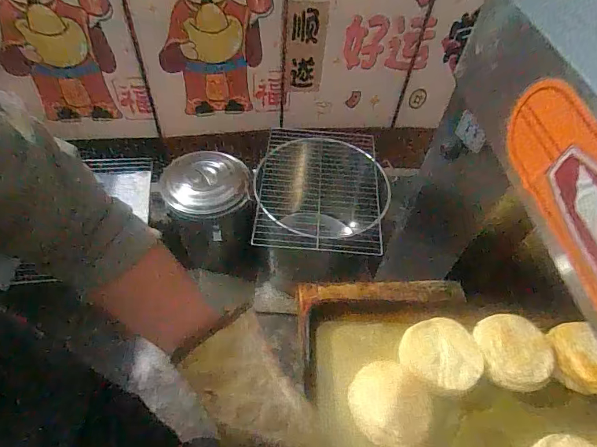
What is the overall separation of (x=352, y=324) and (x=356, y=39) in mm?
1241

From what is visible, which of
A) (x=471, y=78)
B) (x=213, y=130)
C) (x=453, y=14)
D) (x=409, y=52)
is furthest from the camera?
(x=213, y=130)

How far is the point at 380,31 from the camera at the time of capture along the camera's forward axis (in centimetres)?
143.8

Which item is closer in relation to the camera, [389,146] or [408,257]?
[408,257]

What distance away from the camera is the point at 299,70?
153.8cm

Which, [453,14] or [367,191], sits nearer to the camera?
[453,14]

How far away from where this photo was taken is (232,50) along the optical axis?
141.8 centimetres

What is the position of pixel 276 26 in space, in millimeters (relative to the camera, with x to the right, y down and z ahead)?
(-76, -695, 1378)

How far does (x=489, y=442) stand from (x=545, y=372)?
0.385ft

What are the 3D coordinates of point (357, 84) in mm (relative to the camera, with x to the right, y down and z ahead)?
(256, -601, 1682)

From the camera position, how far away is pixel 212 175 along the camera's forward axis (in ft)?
4.824

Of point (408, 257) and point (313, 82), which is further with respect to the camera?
point (313, 82)

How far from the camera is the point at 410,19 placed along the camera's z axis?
4.538 feet

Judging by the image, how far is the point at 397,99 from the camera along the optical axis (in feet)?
5.705

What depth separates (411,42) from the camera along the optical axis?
4.817ft

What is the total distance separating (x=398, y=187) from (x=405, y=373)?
3.672ft

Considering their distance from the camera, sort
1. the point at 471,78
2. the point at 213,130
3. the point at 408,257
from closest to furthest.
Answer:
1. the point at 471,78
2. the point at 408,257
3. the point at 213,130

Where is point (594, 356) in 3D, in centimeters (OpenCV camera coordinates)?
(41.4, 18.6, 54.6)

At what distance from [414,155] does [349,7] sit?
0.575 m

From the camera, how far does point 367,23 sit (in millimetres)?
1413

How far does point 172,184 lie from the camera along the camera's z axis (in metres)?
1.471

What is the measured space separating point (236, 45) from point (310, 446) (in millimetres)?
1299

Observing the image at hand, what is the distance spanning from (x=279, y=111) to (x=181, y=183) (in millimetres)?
510
